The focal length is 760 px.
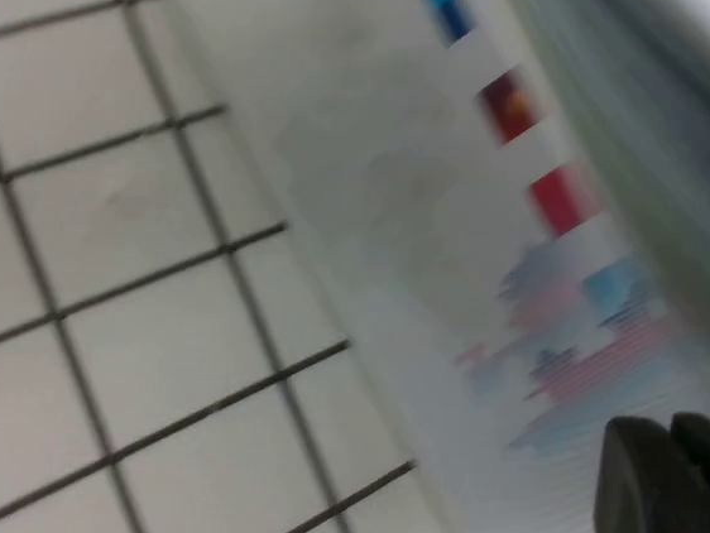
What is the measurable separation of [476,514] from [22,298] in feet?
0.511

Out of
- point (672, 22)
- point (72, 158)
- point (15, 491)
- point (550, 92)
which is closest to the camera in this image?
point (15, 491)

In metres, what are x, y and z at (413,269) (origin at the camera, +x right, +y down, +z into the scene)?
(0.021, 0.001, 0.271)

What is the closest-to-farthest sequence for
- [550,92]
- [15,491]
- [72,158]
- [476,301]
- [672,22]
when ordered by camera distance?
1. [15,491]
2. [72,158]
3. [476,301]
4. [550,92]
5. [672,22]

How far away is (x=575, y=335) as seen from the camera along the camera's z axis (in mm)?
283

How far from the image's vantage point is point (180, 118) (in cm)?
25.3

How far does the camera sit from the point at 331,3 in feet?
0.919

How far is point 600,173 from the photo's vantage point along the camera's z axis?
1.026ft

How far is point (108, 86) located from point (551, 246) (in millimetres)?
166

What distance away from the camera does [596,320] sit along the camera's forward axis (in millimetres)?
290

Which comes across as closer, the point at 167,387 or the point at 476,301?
the point at 167,387

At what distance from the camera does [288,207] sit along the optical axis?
258 millimetres

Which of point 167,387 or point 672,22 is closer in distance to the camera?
point 167,387

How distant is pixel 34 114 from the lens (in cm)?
23.7

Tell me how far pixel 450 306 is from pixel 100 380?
119mm

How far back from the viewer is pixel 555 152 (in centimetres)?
30.7

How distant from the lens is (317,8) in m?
0.277

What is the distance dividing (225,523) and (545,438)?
0.116 m

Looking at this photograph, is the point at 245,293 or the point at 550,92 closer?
the point at 245,293

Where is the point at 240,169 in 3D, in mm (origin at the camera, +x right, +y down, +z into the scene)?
(-38, -32, 255)

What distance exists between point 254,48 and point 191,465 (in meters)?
0.140

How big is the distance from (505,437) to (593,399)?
0.040m

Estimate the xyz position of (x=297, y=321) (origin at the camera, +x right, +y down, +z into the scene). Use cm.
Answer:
(-1.9, 1.8, 25.2)
